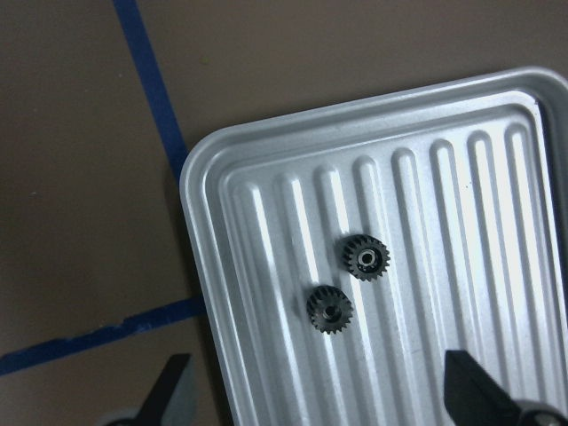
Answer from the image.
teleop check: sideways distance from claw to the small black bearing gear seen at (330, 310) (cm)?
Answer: 1.0 to the right
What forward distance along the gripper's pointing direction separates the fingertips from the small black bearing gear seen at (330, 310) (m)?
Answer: 0.047
